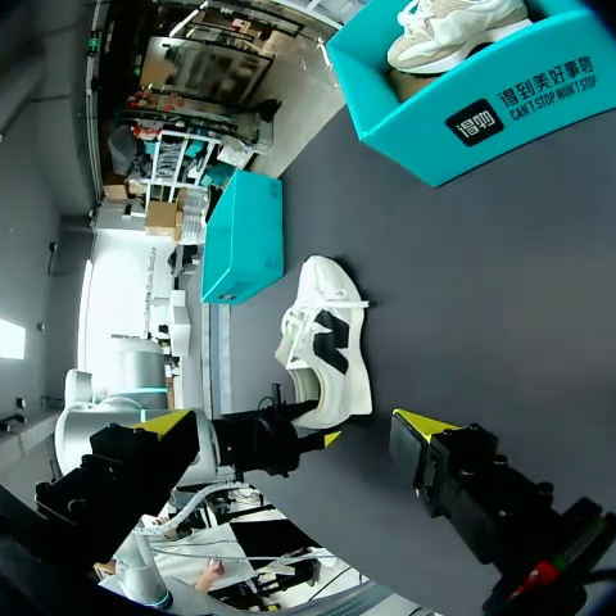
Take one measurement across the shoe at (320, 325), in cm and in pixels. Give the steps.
True span ≈ 27.5 cm
Edge pixels: (318, 255), (325, 427)
Apparent span = √((325 - 318)² + (427 - 255)²) = 172 px
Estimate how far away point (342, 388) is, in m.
0.374
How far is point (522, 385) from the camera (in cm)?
19.7
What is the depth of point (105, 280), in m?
3.983
